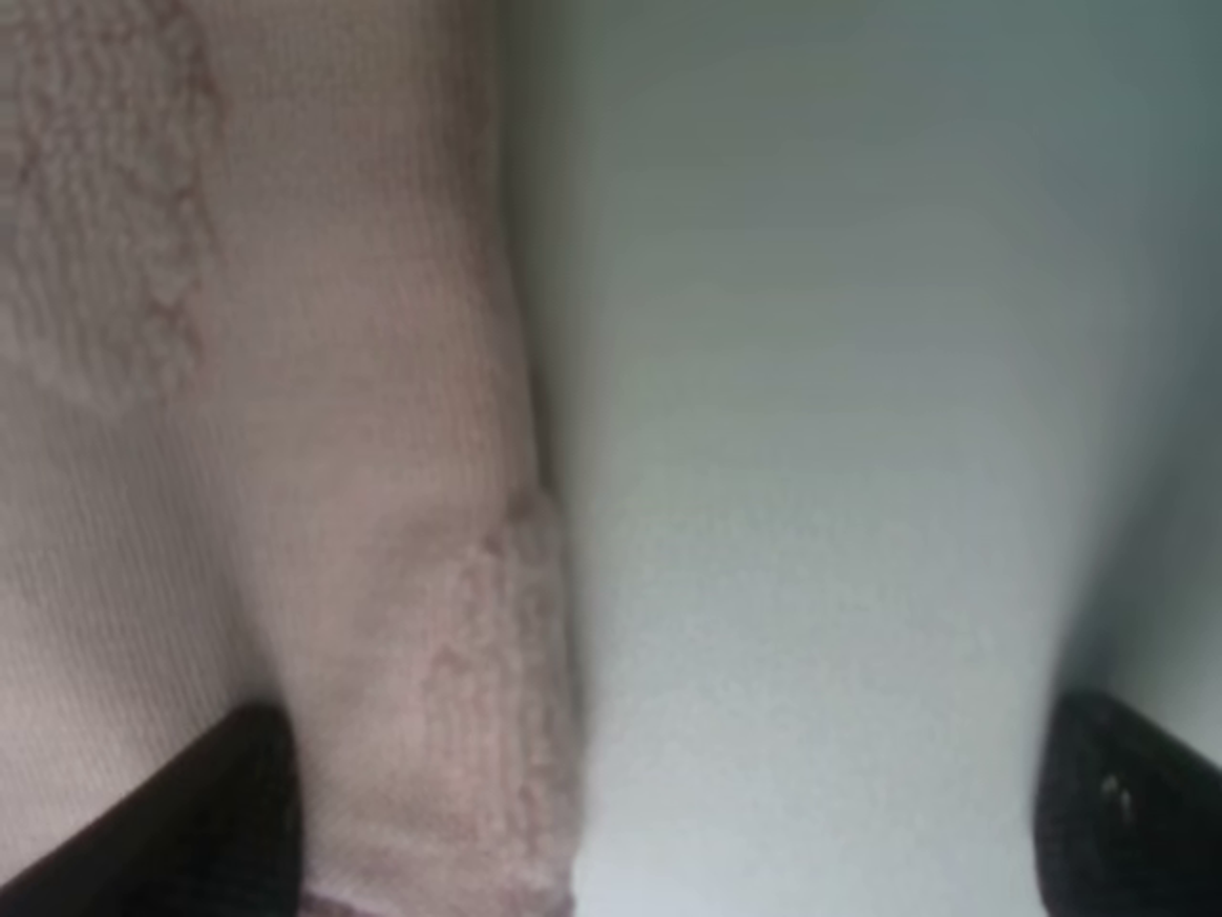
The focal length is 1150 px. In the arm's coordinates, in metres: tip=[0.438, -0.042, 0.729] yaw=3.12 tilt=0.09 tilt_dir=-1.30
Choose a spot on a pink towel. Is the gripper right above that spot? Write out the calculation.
Pink towel: pixel (270, 478)
Spot straight below the gripper: (653, 747)
Gap right in the picture ≈ -0.037 m
Gap up in the picture ≈ 0.032 m
Picture right, in the arm's axes = (cos(yaw), sin(yaw)) = (cos(3.12), sin(3.12)) = (-1.000, 0.022)
Picture up, in the arm's axes = (-sin(yaw), cos(yaw)) = (-0.022, -1.000)
Move = gap right × picture right + gap up × picture up = -0.037 × (-1.000, 0.022) + 0.032 × (-0.022, -1.000) = (0.036, -0.033) m
Goal = tip + move = (0.438, -0.042) + (0.036, -0.033) = (0.474, -0.075) m
Distance to move = √(0.036² + (-0.033)²) = 0.049 m
Lined up (within 0.02 m)? 0.049 ≥ 0.02, so no
